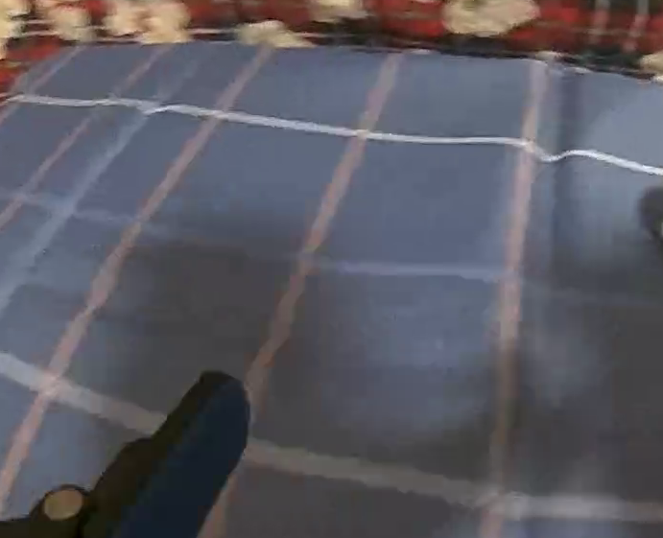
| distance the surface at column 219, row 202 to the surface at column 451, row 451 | 6 in |
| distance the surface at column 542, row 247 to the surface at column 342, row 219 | 4 in |
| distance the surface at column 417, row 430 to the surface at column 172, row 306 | 5 in |
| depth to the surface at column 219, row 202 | 11 in |
